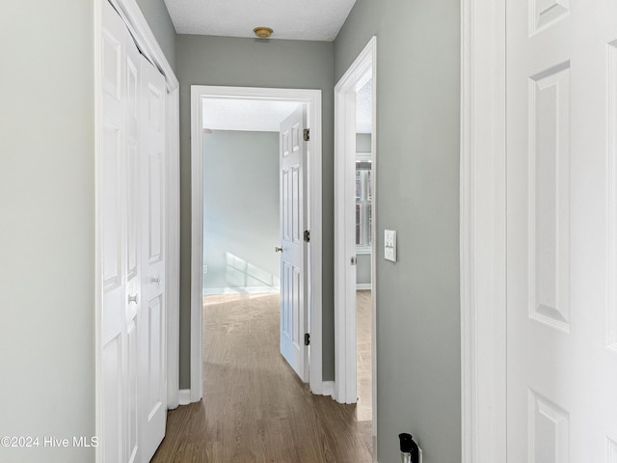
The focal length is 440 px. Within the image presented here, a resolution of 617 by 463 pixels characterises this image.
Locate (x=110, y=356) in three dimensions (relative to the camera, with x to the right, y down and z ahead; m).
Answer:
(-0.70, 0.44, 1.57)

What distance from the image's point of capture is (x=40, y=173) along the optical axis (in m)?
1.02

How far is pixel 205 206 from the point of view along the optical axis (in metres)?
6.77

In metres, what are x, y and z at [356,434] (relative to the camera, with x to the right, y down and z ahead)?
(0.27, 1.13, 2.46)

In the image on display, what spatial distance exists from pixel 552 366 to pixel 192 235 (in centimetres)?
231

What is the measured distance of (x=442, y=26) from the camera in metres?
1.42

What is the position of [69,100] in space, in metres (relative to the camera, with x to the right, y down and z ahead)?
(-0.64, -0.35, 1.18)

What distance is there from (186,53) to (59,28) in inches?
74.5

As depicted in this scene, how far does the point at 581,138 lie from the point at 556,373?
1.70ft

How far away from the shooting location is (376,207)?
2.10m

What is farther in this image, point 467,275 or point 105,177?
point 105,177

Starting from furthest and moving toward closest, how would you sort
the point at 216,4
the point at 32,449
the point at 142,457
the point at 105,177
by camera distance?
1. the point at 216,4
2. the point at 142,457
3. the point at 105,177
4. the point at 32,449

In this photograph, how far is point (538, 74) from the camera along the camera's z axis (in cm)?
104

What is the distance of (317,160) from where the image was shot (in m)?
2.98

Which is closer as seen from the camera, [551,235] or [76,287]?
[551,235]

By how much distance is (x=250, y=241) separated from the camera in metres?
6.84

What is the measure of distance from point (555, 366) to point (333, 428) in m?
1.79

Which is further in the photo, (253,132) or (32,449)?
(253,132)

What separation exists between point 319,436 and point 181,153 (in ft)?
6.24

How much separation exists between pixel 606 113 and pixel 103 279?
1.47 metres

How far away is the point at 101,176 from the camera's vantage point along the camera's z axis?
4.61 ft

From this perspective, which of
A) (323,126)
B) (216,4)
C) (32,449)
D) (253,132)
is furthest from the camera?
(253,132)

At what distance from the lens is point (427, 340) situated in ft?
5.13
